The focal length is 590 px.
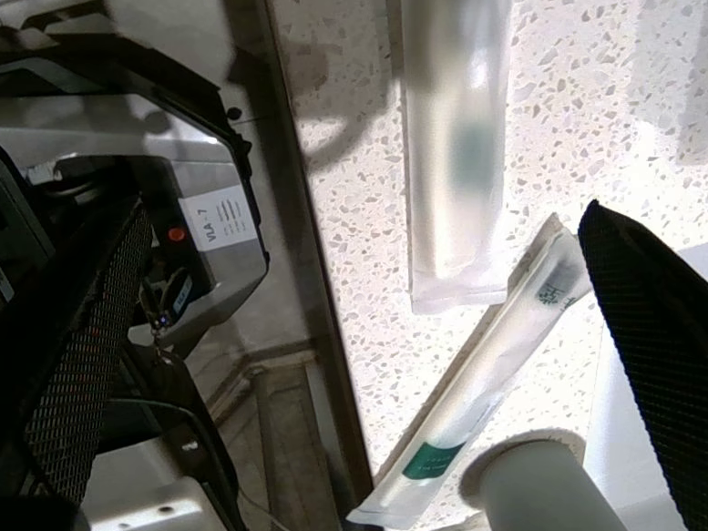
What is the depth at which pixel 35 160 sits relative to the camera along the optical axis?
2.653 feet

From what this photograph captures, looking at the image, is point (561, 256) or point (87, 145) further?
point (87, 145)

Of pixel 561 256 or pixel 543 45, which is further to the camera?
pixel 561 256

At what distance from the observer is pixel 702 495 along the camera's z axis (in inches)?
3.44

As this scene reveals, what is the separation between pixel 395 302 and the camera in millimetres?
258

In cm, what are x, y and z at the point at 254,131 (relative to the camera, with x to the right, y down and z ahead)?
(-19.2, -25.6, 112.3)

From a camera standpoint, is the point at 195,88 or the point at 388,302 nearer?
the point at 388,302

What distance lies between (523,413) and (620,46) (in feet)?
0.642

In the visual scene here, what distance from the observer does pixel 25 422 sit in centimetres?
6.9

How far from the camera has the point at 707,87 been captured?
23.5 centimetres

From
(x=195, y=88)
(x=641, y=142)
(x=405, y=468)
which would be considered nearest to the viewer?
(x=641, y=142)

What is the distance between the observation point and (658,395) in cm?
9.9

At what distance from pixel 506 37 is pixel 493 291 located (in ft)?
0.353

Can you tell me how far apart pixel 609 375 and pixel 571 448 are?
0.202 feet

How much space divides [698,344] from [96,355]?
90 mm

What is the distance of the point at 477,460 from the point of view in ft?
1.136

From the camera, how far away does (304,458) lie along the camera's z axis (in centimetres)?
138.0

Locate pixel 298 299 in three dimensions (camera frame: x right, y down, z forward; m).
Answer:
(-0.134, 0.080, 1.394)

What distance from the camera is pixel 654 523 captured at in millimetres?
645

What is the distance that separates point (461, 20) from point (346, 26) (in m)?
0.035

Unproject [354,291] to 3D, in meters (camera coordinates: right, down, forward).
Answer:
(-0.001, 0.011, 0.249)

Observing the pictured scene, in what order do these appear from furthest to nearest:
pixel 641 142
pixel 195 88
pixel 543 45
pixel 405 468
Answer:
pixel 195 88 → pixel 405 468 → pixel 641 142 → pixel 543 45

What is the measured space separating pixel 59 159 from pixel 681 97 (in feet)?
2.621
